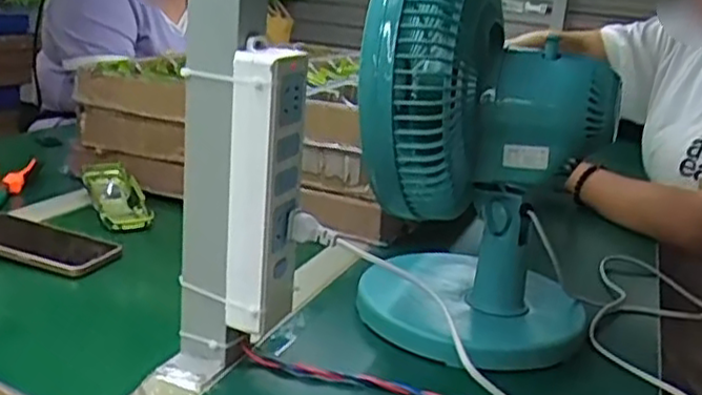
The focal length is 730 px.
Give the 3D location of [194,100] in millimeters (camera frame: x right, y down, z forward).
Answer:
(-106, -66, 495)

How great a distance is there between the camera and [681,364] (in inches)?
42.16

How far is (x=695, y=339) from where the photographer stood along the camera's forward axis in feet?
3.466

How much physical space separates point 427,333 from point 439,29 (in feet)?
0.780

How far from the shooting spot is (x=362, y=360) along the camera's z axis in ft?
2.010

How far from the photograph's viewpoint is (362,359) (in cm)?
61.3

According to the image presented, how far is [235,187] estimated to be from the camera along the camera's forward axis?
49.3cm

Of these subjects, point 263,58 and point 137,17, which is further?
point 137,17

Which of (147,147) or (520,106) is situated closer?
(520,106)

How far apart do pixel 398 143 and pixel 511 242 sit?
0.148 m

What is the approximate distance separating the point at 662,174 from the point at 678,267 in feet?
0.978

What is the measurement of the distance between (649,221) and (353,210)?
50.6cm

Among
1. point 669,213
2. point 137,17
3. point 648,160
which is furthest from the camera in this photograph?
point 137,17

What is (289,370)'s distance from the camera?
54.5 cm

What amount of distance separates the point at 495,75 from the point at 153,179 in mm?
514

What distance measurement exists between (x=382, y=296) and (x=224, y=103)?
0.230 meters

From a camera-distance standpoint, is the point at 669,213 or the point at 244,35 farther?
the point at 669,213

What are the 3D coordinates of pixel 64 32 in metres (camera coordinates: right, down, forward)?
(-0.580, -0.335, 1.475)

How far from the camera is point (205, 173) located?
0.505 m

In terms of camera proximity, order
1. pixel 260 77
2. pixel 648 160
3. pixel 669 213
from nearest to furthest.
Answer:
pixel 260 77
pixel 669 213
pixel 648 160

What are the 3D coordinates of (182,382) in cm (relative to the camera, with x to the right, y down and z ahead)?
(-12.0, 13.2, 51.9)

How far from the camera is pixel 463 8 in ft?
1.757

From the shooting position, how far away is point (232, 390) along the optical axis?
52.2cm
